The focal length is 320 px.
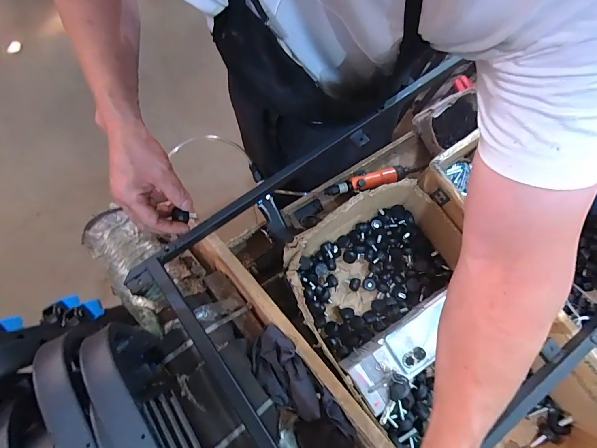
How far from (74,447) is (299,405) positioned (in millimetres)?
277

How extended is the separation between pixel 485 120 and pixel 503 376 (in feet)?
0.806

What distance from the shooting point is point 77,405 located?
11.82 inches

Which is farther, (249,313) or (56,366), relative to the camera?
(249,313)

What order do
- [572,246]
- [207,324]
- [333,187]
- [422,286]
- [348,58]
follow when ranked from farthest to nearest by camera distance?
1. [333,187]
2. [422,286]
3. [207,324]
4. [348,58]
5. [572,246]

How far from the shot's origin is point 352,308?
0.680 meters

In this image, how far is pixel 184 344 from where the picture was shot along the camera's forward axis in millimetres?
490

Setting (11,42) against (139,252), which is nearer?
(139,252)

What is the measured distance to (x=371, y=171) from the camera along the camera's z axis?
0.804 meters

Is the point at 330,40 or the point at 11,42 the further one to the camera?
the point at 11,42

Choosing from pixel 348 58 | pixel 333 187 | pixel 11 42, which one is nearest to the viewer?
pixel 348 58

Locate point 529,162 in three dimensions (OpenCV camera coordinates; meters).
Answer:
(0.178, -0.047, 0.249)

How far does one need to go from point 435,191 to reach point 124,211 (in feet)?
1.881

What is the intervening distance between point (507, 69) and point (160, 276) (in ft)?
1.536

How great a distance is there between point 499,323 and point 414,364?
0.314 metres

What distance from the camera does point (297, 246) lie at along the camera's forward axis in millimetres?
580

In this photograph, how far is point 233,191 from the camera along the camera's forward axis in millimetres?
1417

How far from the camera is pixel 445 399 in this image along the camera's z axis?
1.174 ft

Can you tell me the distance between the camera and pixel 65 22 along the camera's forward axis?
388 mm

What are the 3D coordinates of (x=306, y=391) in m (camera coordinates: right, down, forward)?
(0.012, 0.244, 0.472)

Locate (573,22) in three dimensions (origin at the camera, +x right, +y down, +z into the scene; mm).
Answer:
(165, -121, 194)

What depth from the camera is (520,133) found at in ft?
0.816

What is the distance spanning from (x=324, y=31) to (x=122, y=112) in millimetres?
255
